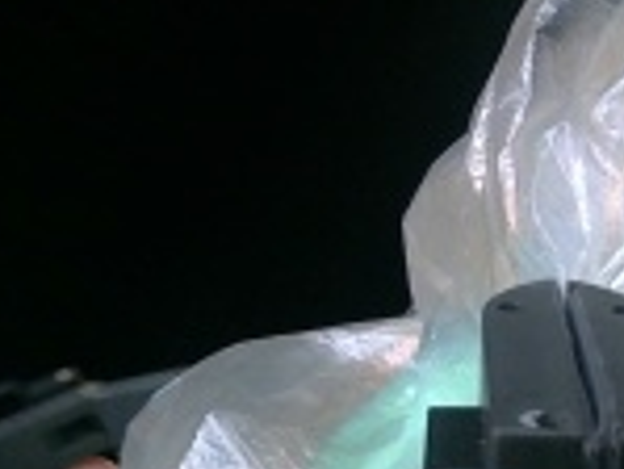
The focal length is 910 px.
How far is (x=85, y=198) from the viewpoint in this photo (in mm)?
1042

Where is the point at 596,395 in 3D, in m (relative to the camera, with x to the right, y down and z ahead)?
(0.027, 0.015, 0.082)

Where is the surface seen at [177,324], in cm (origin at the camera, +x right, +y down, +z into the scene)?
(-15.1, 10.7, 110.3)

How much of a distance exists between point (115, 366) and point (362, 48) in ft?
1.573

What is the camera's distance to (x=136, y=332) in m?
1.083

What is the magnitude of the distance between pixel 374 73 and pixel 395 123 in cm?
7.1

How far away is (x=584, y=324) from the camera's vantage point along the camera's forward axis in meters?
0.098

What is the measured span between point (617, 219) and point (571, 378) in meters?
0.065

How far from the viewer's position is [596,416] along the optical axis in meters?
0.078

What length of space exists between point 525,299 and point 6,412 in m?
0.232

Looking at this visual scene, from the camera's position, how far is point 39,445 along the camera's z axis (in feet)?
0.951

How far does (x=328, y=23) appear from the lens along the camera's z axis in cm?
112.1

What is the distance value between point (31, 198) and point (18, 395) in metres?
0.747

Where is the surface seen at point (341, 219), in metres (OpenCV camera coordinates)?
(0.042, -0.018, 1.173)

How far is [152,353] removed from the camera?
1093 millimetres

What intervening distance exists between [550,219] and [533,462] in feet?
0.272

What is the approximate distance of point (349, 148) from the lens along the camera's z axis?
1.164 meters

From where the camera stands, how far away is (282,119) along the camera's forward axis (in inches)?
44.02
